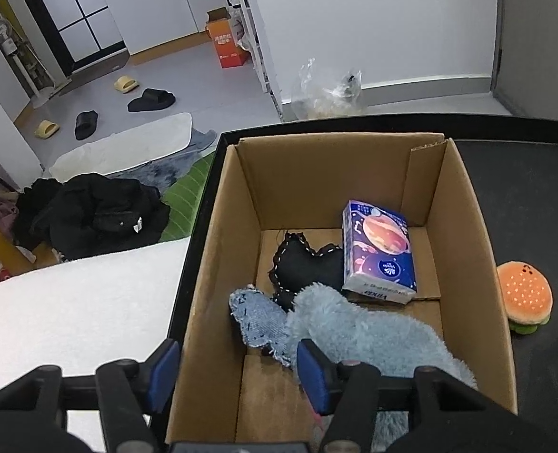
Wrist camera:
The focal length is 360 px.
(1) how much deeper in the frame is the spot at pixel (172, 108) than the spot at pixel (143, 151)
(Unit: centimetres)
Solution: 20.0cm.
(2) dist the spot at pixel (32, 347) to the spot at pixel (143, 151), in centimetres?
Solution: Looks like 109.1cm.
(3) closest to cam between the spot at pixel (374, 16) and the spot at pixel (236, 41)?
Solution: Should be the spot at pixel (374, 16).
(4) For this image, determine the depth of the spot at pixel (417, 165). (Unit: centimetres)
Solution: 22.7cm, roughly.
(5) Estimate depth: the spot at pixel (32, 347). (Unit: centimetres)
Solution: Depth: 26.3cm.
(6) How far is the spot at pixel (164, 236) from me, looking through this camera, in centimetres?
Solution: Roughly 93.1cm from the viewpoint.
